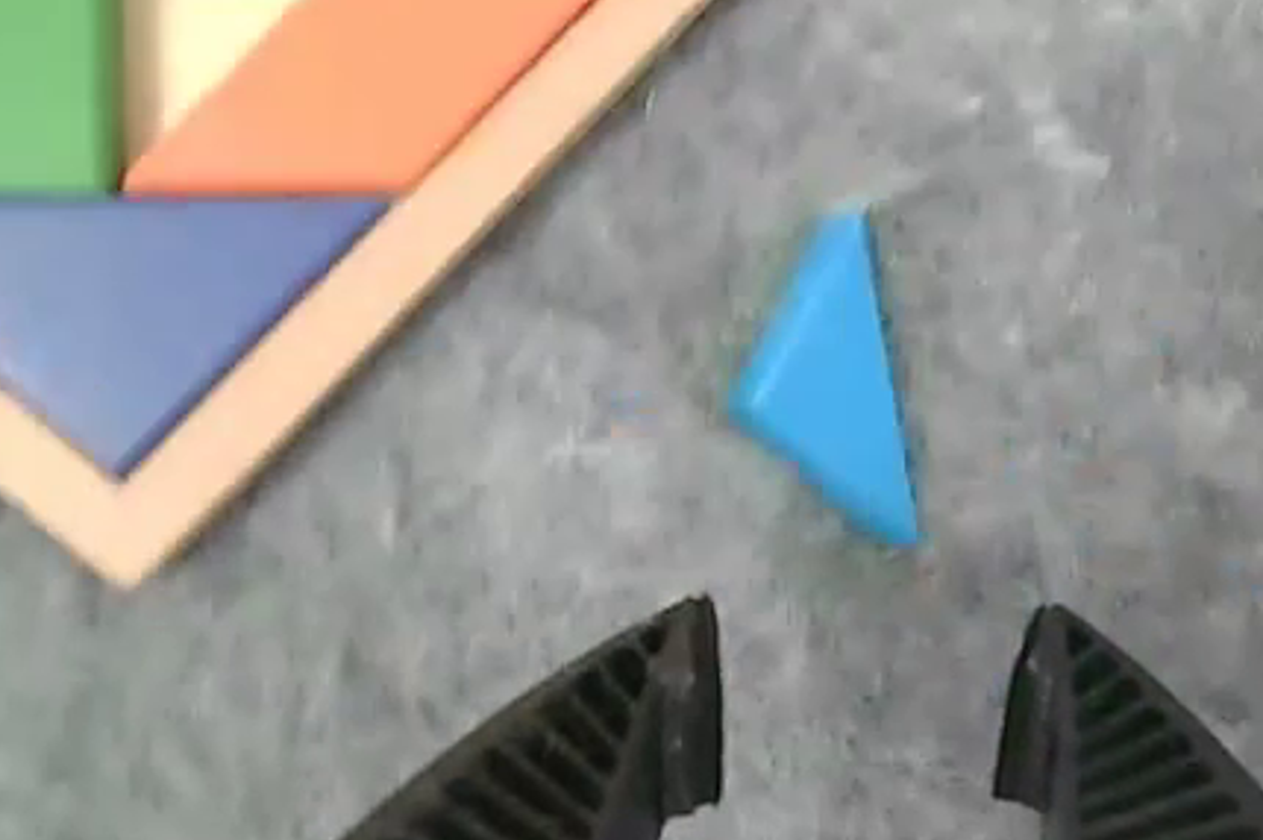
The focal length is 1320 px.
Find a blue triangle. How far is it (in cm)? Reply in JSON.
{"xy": [835, 383], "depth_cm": 18.3}
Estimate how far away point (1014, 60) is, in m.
0.20
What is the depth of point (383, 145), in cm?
17.0
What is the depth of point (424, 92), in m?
0.17
